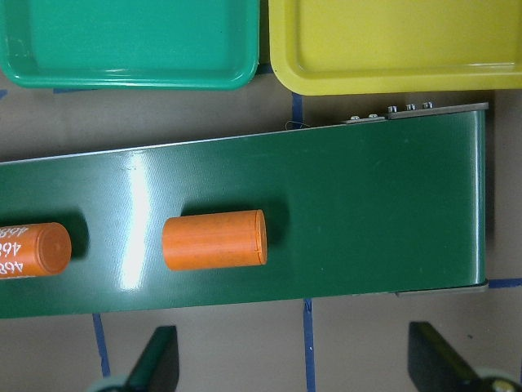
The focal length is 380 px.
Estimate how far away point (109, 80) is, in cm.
35.9
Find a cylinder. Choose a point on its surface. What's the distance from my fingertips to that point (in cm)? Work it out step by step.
Where the fingertips would meet: pixel (291, 335), depth ≈ 16.0 cm
Cylinder: pixel (223, 240), depth ≈ 30.2 cm
Ahead = object depth - fingertip depth = 30.2 - 16.0 = 14.2 cm
Right of the fingertips ≈ -4.4 cm
Down from the fingertips ≈ -2.3 cm
Distance = √(ahead² + right² + down²) = √(14.2² + (-4.4)² + (-2.3)²) = 15.0 cm
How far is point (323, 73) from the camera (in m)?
0.363
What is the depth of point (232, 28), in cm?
36.3
